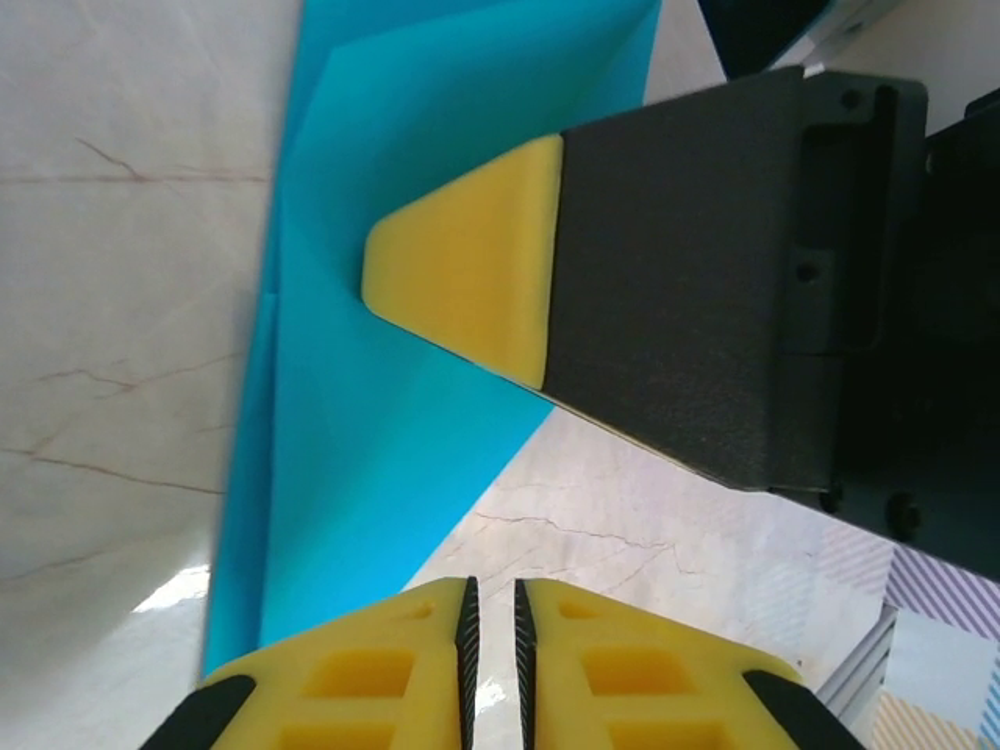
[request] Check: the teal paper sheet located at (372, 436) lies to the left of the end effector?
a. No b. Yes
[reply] b
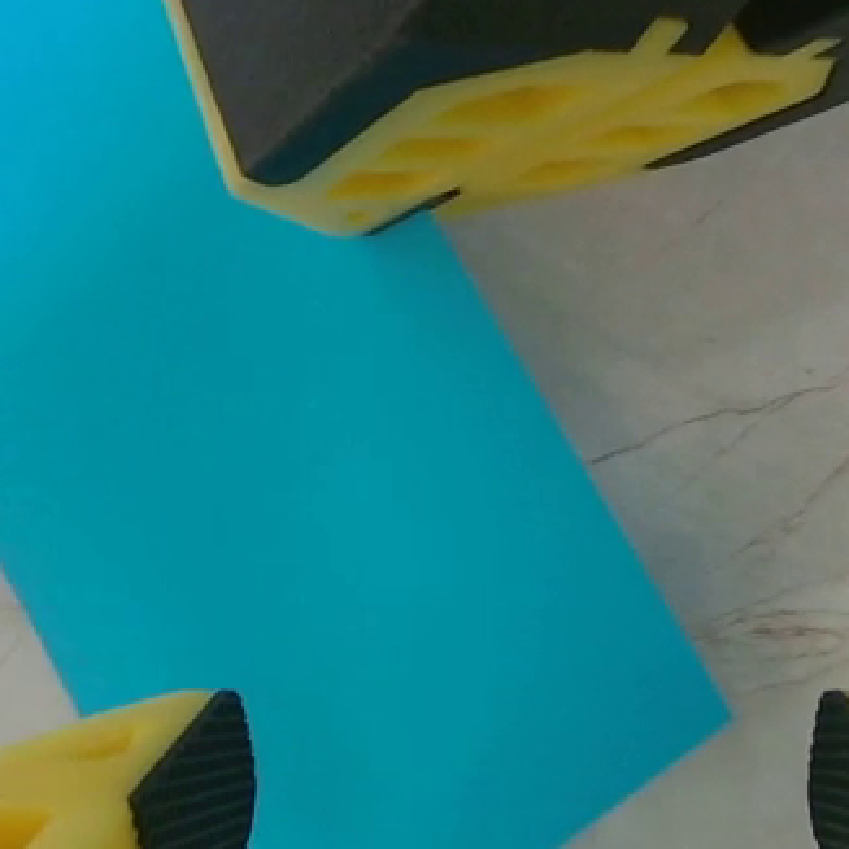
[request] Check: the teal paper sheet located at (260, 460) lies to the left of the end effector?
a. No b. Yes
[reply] b
